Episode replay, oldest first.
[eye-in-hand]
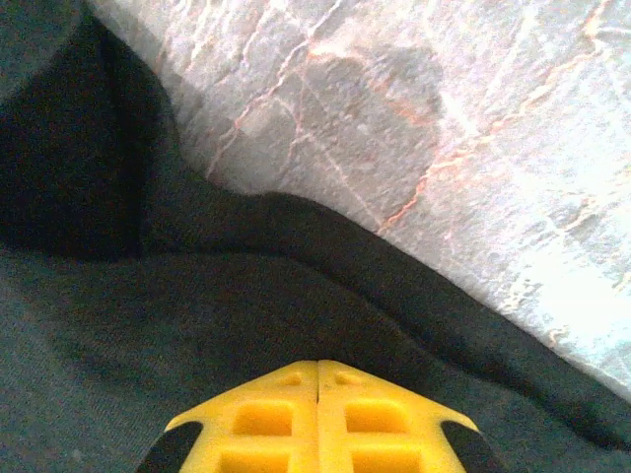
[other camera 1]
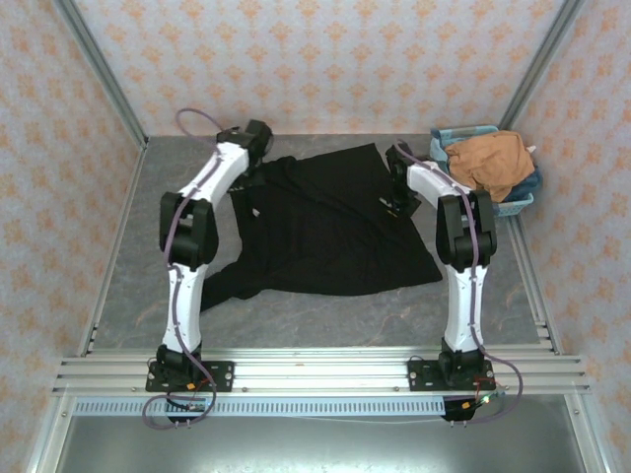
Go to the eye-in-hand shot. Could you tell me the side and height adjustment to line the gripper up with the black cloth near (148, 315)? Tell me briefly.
4 cm left and 2 cm up to line up with the black cloth near (148, 315).
